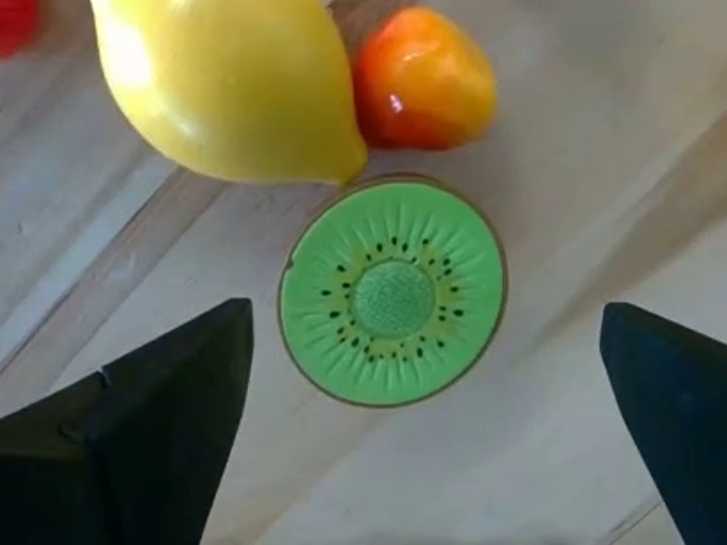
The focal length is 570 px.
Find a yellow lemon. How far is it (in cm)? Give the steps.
Pixel: (223, 57)
Opposite edges: (101, 56), (347, 61)
Apparent size = sqrt((347 - 101)**2 + (61 - 56)**2) = 246 px
Physical size ~ 4.4 cm
Depth = focal length * physical size / apparent size = 570 * 4.4 / 246 = 10.2 cm
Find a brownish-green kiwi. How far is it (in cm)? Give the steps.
Pixel: (393, 280)
Opposite edges: (308, 377), (475, 211)
Apparent size = sqrt((475 - 308)**2 + (377 - 211)**2) = 235 px
Physical size ~ 5.0 cm
Depth = focal length * physical size / apparent size = 570 * 5.0 / 235 = 12.1 cm
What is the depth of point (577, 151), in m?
0.153
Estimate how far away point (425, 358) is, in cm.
12.6
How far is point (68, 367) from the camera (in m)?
0.148
